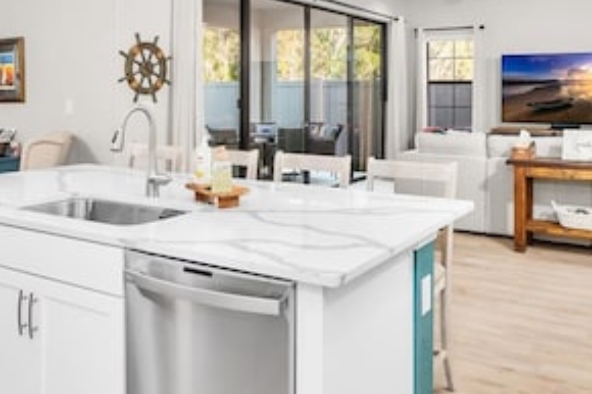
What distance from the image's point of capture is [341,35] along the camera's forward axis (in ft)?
24.5

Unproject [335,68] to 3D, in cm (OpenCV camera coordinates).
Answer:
(48, -156, 739)

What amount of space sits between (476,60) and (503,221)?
12.1ft

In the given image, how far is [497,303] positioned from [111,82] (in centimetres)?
305

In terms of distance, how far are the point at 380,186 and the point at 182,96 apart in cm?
202

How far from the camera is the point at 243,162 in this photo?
10.9 feet

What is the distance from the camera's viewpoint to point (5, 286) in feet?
7.18

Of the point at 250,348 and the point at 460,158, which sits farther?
the point at 460,158

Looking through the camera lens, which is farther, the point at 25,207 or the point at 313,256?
the point at 25,207

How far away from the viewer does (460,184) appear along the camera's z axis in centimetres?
567

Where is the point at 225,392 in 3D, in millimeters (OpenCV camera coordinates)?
(-184, 502, 1746)

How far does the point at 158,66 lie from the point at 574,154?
337 cm

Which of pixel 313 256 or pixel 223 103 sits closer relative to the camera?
pixel 313 256

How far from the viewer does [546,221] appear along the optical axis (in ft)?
17.2

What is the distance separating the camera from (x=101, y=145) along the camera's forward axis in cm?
472

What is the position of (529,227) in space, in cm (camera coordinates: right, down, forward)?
(189, 23, 514)

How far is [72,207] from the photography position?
8.56 feet

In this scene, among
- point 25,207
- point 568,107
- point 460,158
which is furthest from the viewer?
point 568,107

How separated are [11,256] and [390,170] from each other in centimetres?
156

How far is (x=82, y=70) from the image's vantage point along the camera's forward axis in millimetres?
4712

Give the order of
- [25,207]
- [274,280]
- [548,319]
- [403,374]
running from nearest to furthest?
[274,280]
[403,374]
[25,207]
[548,319]

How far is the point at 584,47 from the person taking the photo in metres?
7.86

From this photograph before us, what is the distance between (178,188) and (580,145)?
11.8 feet
